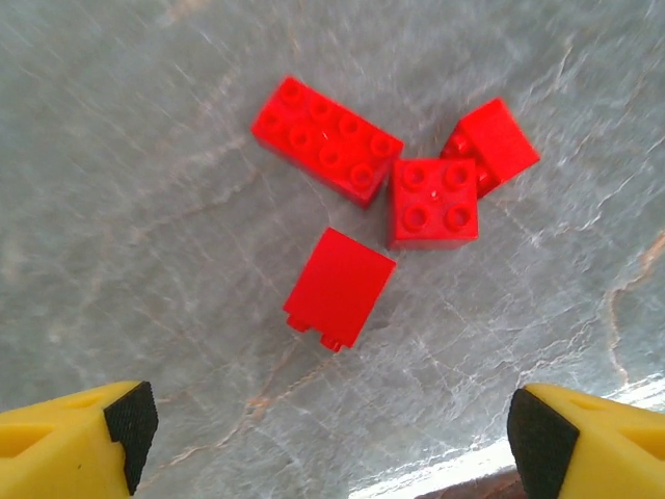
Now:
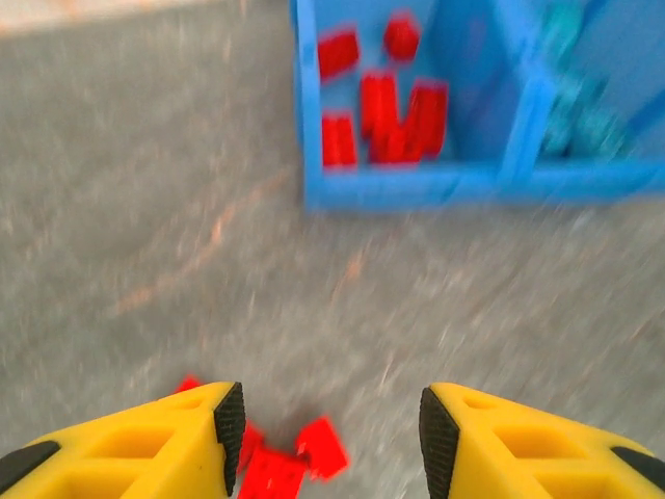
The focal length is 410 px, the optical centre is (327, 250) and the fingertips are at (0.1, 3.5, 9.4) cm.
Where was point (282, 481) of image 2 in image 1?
[449, 185]
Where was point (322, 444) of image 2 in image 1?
[495, 138]
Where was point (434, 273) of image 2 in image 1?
out of view
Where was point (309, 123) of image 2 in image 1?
out of view
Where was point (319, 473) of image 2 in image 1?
[496, 173]
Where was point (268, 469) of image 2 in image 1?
[424, 177]
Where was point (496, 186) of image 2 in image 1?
out of view
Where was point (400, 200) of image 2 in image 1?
out of view
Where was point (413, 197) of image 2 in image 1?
out of view
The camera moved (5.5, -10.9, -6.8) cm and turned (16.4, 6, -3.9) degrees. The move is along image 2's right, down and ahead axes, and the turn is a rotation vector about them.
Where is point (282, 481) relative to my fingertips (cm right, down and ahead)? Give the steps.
In image 1: (449, 185)
Lens distortion: small
With the camera's turn undone = (449, 185) rotated by (-16.4, -6, 3.9) degrees = (403, 310)
Parallax in y = 310 − 481 = -171 px
Pixels from centre = 310 − 250 = 60 px
Depth = (focal length × move down − pixels from centre × move ahead) ÷ parallax = (410 × (-10.9) − 60 × (-6.8)) ÷ (-171) = (-4469 − (-408)) ÷ (-171) = -4061 ÷ (-171) = 23.7 cm
Right of the camera = (x − centre x) × depth ÷ focal length = (282 − 327) × 23.7 ÷ 410 = -2.6 cm
Down from the camera = (y − centre y) × depth ÷ focal length = (481 − 250) × 23.7 ÷ 410 = 13.4 cm
From the fingertips = (right, down, depth) − fingertips = (-2.6, 13.4, 23.7) − (0.1, 3.5, 9.4) = (-2.7, 9.9, 14.3) cm
Is that point where the fingertips would close? no
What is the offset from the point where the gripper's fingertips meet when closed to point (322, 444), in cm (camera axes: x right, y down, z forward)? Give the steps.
In image 1: (495, 138)
Lens distortion: small
With the camera's turn undone = (495, 138) rotated by (-16.4, -6, 3.9) degrees = (445, 269)
Parallax in y = 269 − 444 = -175 px
Pixels from centre = 269 − 250 = 19 px
Depth = (focal length × move down − pixels from centre × move ahead) ÷ parallax = (410 × (-10.9) − 19 × (-6.8)) ÷ (-175) = (-4469 − (-129.2)) ÷ (-175) = -4339.8 ÷ (-175) = 24.8 cm
Right of the camera = (x − centre x) × depth ÷ focal length = (322 − 327) × 24.8 ÷ 410 = -0.3 cm
Down from the camera = (y − centre y) × depth ÷ focal length = (444 − 250) × 24.8 ÷ 410 = 11.7 cm
From the fingertips = (right, down, depth) − fingertips = (-0.3, 11.7, 24.8) − (0.1, 3.5, 9.4) = (-0.4, 8.2, 15.4) cm
Is that point where the fingertips would close? no
